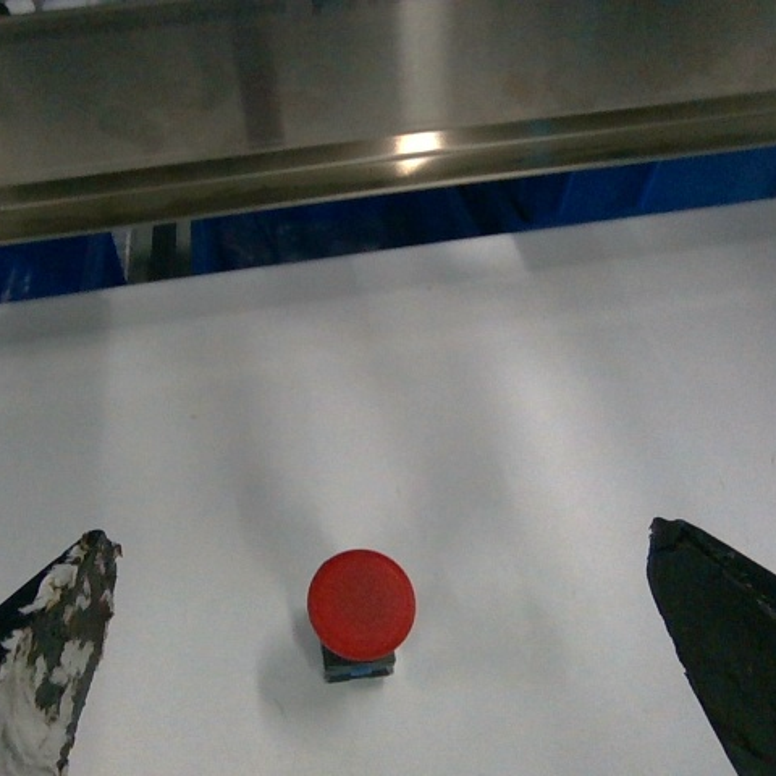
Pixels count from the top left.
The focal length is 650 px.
How far in the gripper's pointing direction does the red button lie beyond the fingertips? The red button: 9 centimeters.
From the end effector's own viewpoint, up or down to point at the red button? Down, as the camera sees it.
